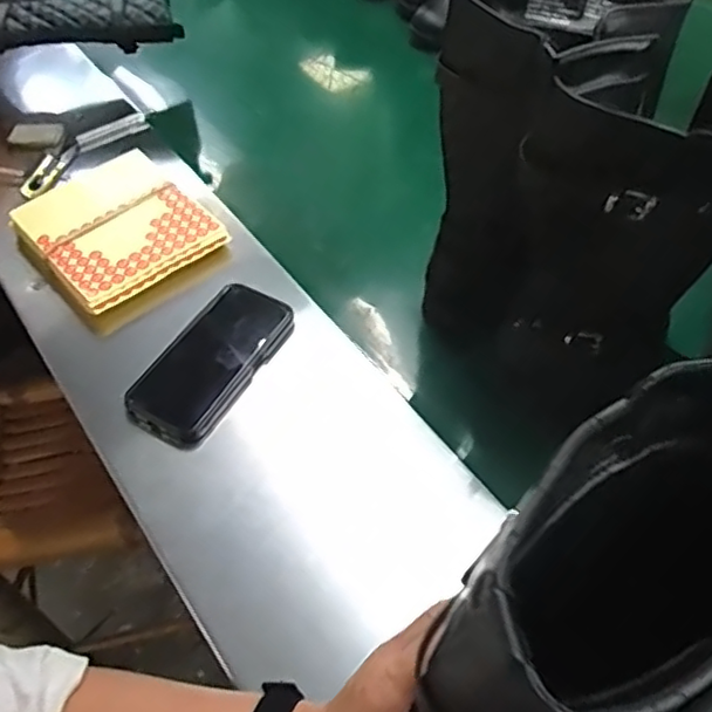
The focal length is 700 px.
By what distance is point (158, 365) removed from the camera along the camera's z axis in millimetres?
633

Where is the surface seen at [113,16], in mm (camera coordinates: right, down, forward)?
(-289, -404, 835)

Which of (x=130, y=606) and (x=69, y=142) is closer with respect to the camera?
(x=69, y=142)

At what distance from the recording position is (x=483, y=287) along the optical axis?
0.615 metres

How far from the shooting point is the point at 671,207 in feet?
1.519

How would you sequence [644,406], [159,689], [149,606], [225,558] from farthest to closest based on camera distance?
[149,606] > [225,558] > [159,689] > [644,406]

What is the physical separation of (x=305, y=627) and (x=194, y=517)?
12.1 centimetres

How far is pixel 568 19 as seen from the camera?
50.2 centimetres

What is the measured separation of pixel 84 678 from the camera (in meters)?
0.414

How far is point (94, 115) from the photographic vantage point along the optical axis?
89.5 cm

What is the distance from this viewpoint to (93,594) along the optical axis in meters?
1.285

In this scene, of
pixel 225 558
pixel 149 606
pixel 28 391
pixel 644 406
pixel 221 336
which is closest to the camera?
pixel 644 406

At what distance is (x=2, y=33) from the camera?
2.684 ft

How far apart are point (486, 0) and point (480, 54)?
0.050 metres

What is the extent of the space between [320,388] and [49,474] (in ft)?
1.357

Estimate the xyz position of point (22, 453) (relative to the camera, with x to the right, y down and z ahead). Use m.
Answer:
(-0.434, 0.127, 0.914)

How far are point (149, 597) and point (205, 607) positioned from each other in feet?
2.822

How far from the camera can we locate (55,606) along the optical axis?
50.10 inches

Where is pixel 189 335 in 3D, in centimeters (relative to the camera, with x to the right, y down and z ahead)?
(-15.6, -1.9, 65.6)

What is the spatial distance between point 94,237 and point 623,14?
0.517 m

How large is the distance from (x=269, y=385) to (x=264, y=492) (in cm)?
12.7

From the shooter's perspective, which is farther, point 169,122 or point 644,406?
point 169,122
